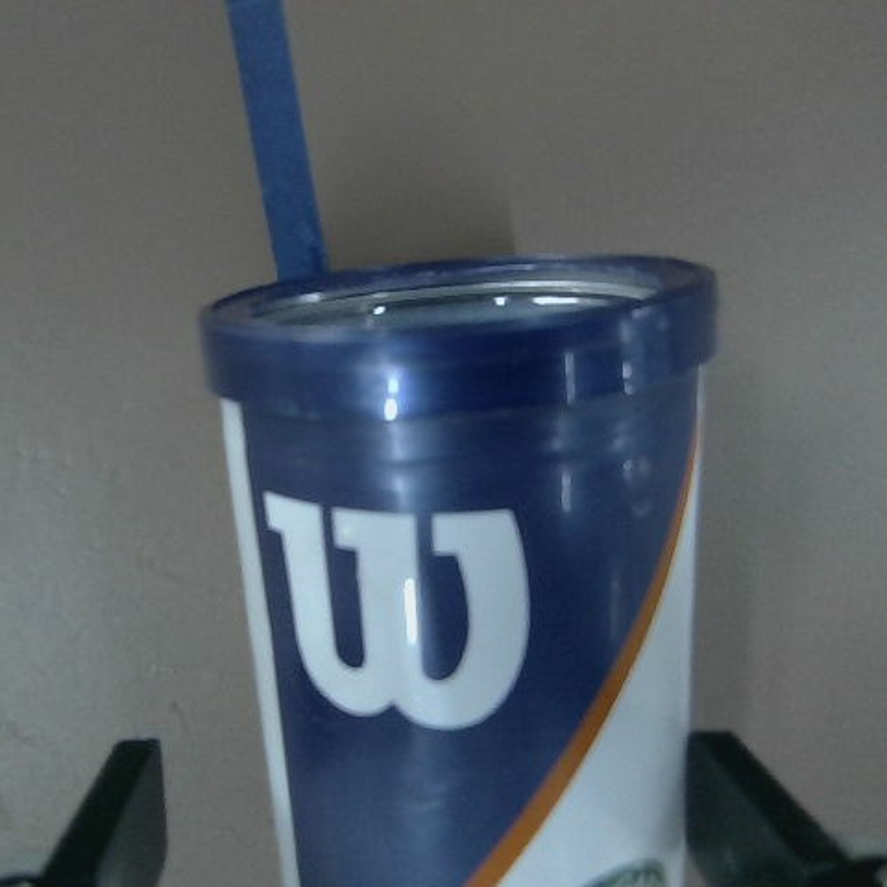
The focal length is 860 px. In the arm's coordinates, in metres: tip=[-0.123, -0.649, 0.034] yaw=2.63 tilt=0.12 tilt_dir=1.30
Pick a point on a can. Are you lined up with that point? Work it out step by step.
Can: at (464, 442)
Spot straight below the gripper: (403, 666)
Offset right in the image ≈ 0.003 m
Offset up in the image ≈ 0.069 m
Image right, in the arm's axes = (cos(yaw), sin(yaw)) = (cos(2.63), sin(2.63)) = (-0.872, 0.490)
Image up, in the arm's axes = (-sin(yaw), cos(yaw)) = (-0.490, -0.872)
Move = offset right × image right + offset up × image up = 0.003 × (-0.872, 0.490) + 0.069 × (-0.490, -0.872) = (-0.036, -0.059) m
Target = tip + move = (-0.123, -0.649) + (-0.036, -0.059) = (-0.159, -0.708) m
Distance to move = √((-0.036)² + (-0.059)²) = 0.069 m
Lined up (within 0.02 m)? 0.069 ≥ 0.02, so no
